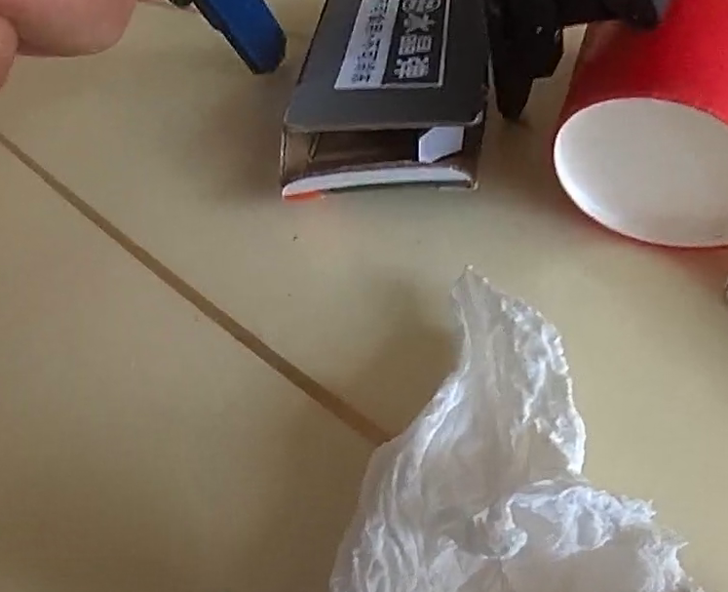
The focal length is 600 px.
Measured from the camera, the farther of the point at 217,491 and the point at 202,288 is the point at 202,288.
Looking through the camera, the point at 409,296 is about 6 in away.
The scene depth at the point at 546,447 is 4 in.
When the point at 262,104 and the point at 513,511 are compared by camera distance, the farther is the point at 262,104.
